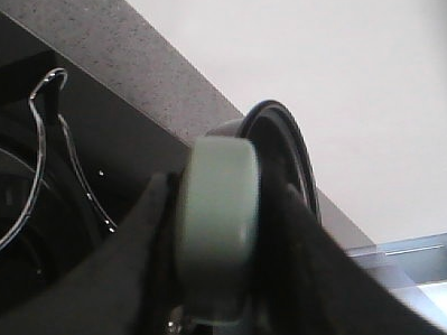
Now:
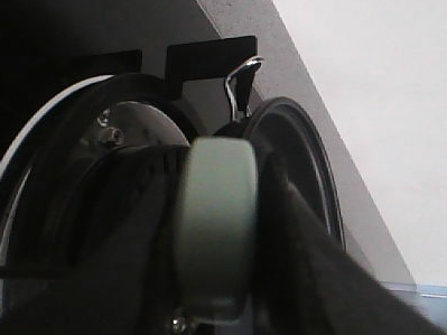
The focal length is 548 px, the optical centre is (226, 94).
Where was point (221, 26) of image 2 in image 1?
[64, 42]
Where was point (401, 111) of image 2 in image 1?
[295, 85]
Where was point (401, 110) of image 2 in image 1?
[294, 84]
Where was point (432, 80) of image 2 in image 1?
[310, 49]
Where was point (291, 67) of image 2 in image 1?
[170, 66]
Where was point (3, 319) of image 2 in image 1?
on the gripper
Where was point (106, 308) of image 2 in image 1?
on the gripper
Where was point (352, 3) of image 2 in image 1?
out of view
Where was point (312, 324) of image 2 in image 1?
on the gripper
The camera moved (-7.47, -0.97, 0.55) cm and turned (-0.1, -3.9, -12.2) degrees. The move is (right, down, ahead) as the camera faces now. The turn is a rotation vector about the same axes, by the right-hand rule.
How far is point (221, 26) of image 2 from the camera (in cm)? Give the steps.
Match in image 1: (64, 42)
Lens distortion: small
With the camera's turn undone = (64, 42) rotated by (0.1, 3.9, 12.2) degrees = (118, 13)
Parallax in x = 118 - 221 = -103 px
Pixels from centre = 118 - 226 = -108 px
Depth = (focal length * move right - pixels from centre * move ahead) / parallax = (548 * (-7.47) - (-108) * 0.55) / (-103) = (-4093.56 - (-59.4)) / (-103) = -4034.16 / (-103) = 39.2 cm
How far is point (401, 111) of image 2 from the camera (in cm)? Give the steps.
Match in image 1: (295, 85)
Lens distortion: small
With the camera's turn undone = (295, 85) rotated by (0.1, 3.9, 12.2) degrees = (333, 103)
Parallax in x = 333 - 401 = -68 px
Pixels from centre = 333 - 226 = 107 px
Depth = (focal length * move right - pixels from centre * move ahead) / parallax = (548 * (-7.47) - 107 * 0.55) / (-68) = (-4093.56 - 58.85) / (-68) = -4152.41 / (-68) = 61.1 cm
